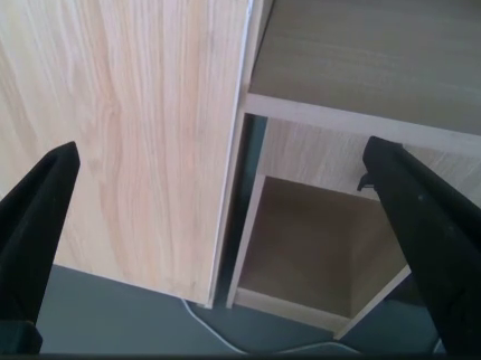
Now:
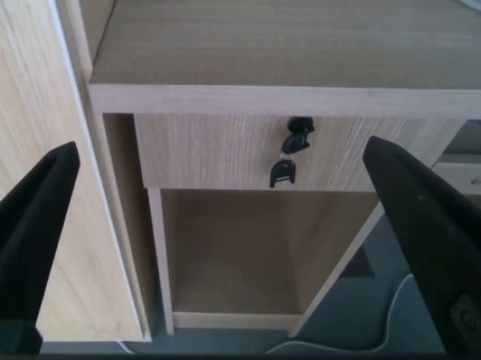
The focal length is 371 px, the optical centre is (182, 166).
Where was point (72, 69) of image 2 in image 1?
[239, 82]
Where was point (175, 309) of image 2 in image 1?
[240, 284]
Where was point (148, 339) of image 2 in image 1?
[210, 305]
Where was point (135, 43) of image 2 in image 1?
[280, 68]
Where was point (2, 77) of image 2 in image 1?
[191, 79]
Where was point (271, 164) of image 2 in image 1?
[361, 174]
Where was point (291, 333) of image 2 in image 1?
[336, 335]
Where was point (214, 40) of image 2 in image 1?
[337, 75]
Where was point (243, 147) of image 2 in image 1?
[342, 156]
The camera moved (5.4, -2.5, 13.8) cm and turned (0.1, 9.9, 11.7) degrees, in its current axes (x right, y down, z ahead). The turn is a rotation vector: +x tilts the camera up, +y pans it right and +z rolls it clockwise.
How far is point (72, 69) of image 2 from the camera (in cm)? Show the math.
Match in image 1: (239, 82)
Lens distortion: small
Without the rotation = (239, 82) rotated by (-0.1, -9.9, -11.7) degrees = (157, 80)
Disparity in x = 157 − 72 = 85 px
Pixels from centre = 157 − 182 = -25 px
Depth = (focal length × move right − pixels from centre × move ahead) ÷ disparity = (371 × 5.4 − (-25) × 13.8) ÷ 85 = (2003.4 − (-345)) ÷ 85 = 2348.4 ÷ 85 = 27.6 cm
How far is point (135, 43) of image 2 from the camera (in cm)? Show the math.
Match in image 1: (280, 68)
Lens distortion: small
Without the rotation = (280, 68) rotated by (-0.1, -9.9, -11.7) degrees = (193, 60)
Disparity in x = 193 − 135 = 58 px
Pixels from centre = 193 − 182 = 11 px
Depth = (focal length × move right − pixels from centre × move ahead) ÷ disparity = (371 × 5.4 − 11 × 13.8) ÷ 58 = (2003.4 − 151.8) ÷ 58 = 1851.6 ÷ 58 = 31.9 cm
